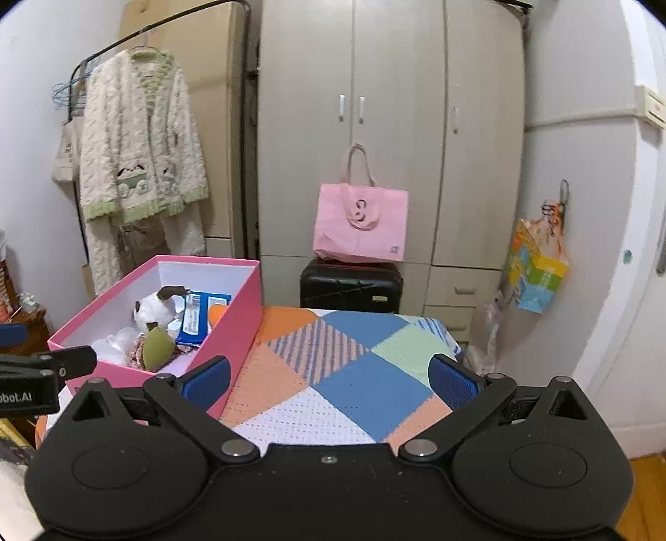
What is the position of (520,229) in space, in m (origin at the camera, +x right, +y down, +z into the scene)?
(0.652, -0.200, 0.889)

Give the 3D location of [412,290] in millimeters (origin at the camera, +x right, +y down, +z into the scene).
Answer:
(355, 7, 1271)

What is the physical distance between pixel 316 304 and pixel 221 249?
1.943 ft

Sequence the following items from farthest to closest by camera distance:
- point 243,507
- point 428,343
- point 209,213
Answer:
1. point 209,213
2. point 428,343
3. point 243,507

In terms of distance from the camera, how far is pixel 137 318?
40.8 cm

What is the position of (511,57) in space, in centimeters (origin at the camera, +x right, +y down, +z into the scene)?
(73.0, -91.9, 80.5)

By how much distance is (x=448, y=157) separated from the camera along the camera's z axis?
1.026 metres

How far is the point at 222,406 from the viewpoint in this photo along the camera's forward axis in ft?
1.104

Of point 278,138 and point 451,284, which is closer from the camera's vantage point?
point 278,138

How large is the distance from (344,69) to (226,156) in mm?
602

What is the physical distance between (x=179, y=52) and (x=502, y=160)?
1465mm

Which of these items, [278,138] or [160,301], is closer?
[160,301]

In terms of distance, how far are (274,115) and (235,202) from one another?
45.2 cm

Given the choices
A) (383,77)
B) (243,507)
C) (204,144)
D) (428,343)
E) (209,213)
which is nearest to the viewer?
(243,507)

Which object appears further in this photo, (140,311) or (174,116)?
(174,116)

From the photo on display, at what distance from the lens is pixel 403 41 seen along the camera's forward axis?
843 millimetres

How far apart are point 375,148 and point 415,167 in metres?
0.163

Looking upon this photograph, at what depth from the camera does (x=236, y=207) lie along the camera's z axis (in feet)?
4.355

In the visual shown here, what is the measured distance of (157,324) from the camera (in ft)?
1.338

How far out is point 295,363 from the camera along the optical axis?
433 millimetres

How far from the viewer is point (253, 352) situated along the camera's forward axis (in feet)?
1.467

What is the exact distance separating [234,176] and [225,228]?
0.236 m

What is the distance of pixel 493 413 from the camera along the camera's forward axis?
0.064 metres
